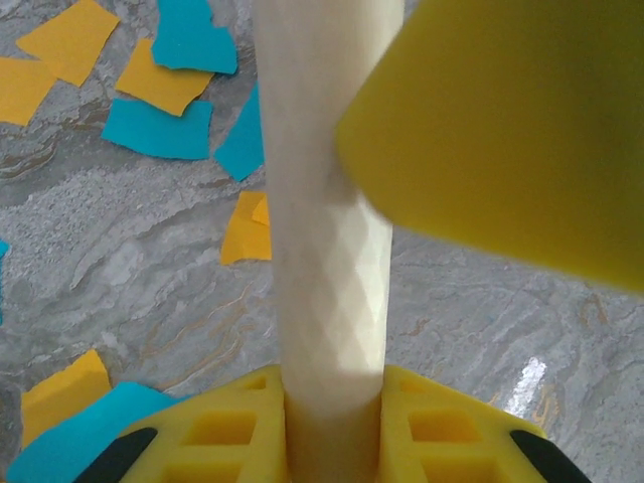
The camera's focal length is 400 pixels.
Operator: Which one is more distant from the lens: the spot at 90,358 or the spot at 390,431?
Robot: spot at 90,358
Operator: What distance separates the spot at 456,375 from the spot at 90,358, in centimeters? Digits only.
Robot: 17.1
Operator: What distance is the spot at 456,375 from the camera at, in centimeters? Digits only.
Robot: 18.6
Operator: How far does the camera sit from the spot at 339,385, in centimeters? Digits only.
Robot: 6.8
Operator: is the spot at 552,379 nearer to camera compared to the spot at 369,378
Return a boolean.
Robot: False
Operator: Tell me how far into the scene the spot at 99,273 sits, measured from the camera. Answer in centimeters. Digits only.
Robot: 19.6
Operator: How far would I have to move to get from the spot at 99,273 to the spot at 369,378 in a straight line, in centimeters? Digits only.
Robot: 17.6
